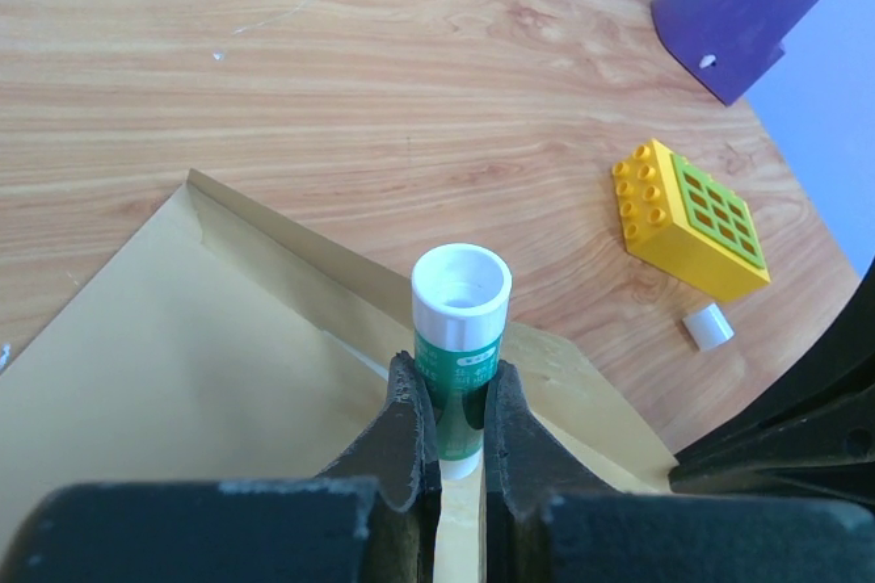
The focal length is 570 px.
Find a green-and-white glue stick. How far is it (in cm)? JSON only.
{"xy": [462, 276], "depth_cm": 11.5}
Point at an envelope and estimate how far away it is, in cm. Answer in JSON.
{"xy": [200, 374], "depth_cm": 15.1}
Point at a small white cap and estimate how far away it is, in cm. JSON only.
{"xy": [709, 328], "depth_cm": 31.7}
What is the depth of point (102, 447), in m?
0.13
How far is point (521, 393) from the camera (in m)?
0.12
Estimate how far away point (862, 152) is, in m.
0.62
